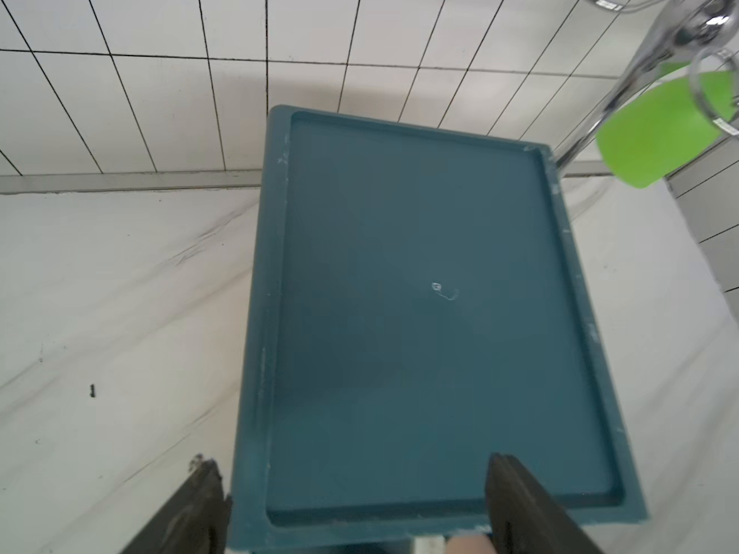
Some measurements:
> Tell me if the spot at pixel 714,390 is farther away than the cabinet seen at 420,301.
Yes
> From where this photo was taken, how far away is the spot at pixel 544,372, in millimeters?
Maybe 217 millimeters.
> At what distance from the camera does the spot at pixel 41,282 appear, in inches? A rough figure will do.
Depth: 14 inches.
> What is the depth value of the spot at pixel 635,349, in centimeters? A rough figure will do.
The camera is 50 centimeters from the spot at pixel 635,349.
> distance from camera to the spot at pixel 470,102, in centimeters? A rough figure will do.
Looks like 47 centimeters.
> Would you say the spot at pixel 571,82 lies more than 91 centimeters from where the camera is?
No
